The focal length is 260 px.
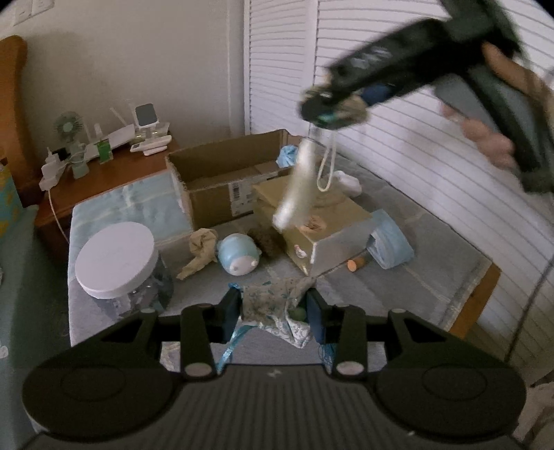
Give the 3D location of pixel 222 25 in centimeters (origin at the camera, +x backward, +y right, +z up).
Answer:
(-74.4, -20.2, 80.2)

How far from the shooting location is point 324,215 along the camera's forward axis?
288mm

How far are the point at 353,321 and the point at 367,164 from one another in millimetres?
500

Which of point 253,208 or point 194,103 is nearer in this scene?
point 253,208

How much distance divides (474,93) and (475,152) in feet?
0.83

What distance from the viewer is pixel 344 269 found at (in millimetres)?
306

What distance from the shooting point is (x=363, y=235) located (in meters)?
0.30

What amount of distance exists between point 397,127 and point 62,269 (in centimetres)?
94.5

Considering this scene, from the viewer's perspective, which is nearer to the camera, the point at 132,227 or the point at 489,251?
the point at 132,227

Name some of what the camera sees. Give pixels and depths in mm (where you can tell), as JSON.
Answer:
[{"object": "light blue pig toy", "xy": [239, 254], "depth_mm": 275}, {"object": "open cardboard box", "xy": [222, 177]}, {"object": "blue-and-white floral cloth pouch", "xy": [274, 301], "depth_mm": 136}, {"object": "beige crumpled cloth", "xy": [201, 253], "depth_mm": 298}, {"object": "white lid", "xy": [116, 256], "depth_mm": 223}, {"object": "cork", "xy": [357, 265], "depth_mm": 299}]

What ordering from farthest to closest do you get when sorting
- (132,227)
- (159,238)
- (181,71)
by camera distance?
(181,71)
(159,238)
(132,227)

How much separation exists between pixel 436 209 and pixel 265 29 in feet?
2.51

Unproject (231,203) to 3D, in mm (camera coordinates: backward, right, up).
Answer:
(-352, -60, 40)

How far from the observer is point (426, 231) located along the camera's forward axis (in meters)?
0.36

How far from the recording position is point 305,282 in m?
0.14

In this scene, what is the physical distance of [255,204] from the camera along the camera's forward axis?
0.35 metres

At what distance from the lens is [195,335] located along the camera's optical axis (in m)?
0.08

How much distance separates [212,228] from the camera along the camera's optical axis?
36.1 cm
